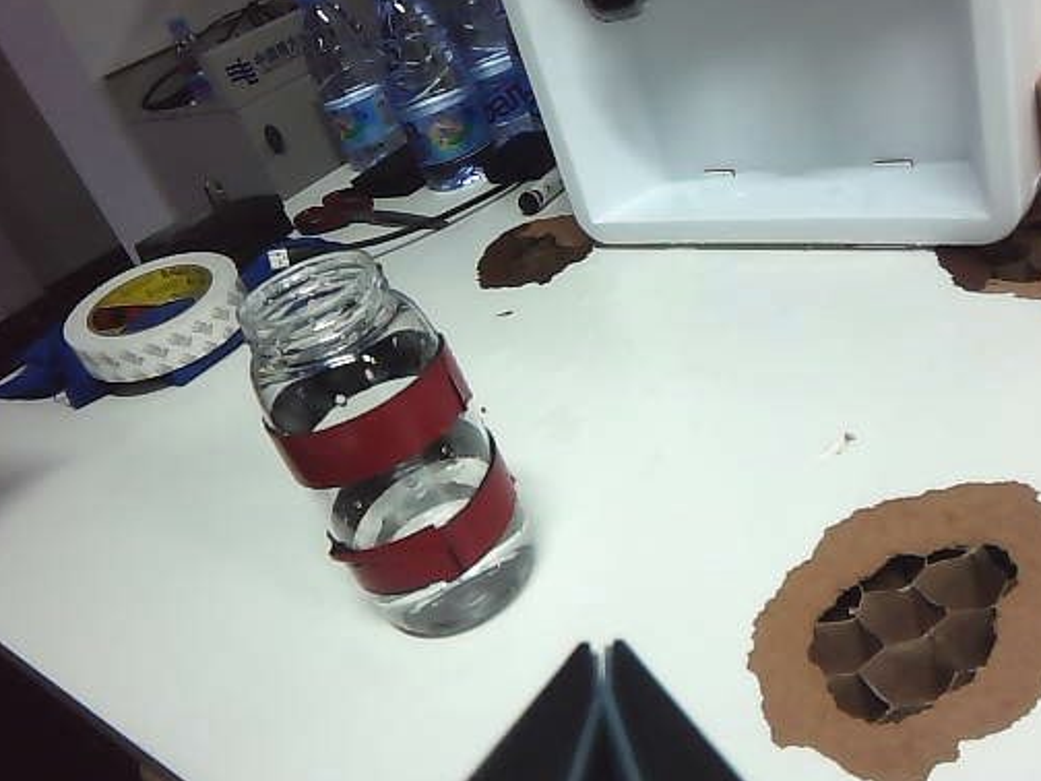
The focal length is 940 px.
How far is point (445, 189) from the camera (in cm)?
75.9
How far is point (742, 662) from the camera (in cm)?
27.7
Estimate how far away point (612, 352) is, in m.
0.46
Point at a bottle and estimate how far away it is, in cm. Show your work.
Pixel: (432, 91)
Endpoints: (388, 90), (460, 59)
Apparent size = √((460 - 388)² + (90 - 59)²) = 78 px
Actual size ≈ 6.0 cm
Depth = focal length × actual size / apparent size = 940 × 6.0 / 78 = 72.3 cm
